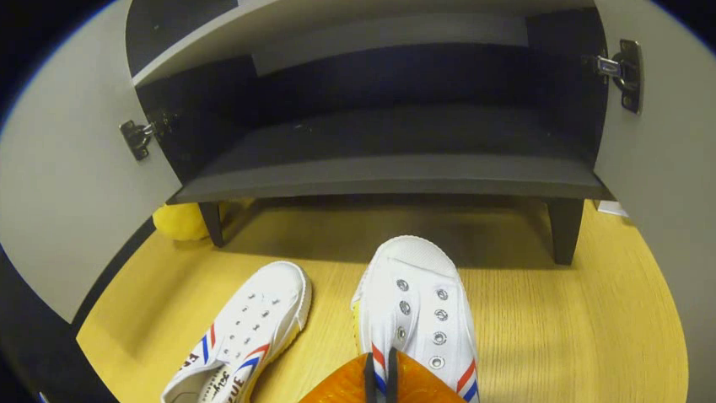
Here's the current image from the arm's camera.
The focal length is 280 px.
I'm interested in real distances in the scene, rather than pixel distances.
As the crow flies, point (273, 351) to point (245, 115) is 41.6 centimetres.
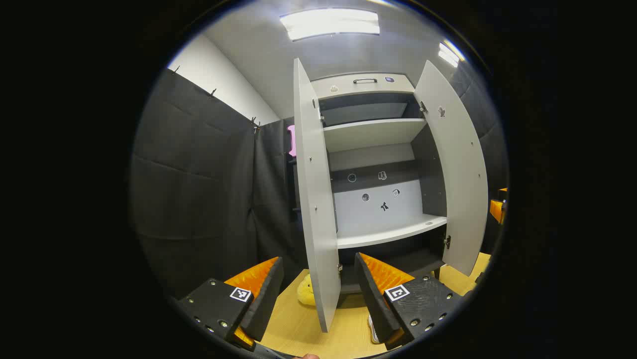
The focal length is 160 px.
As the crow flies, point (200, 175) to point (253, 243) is 67.7 centimetres.
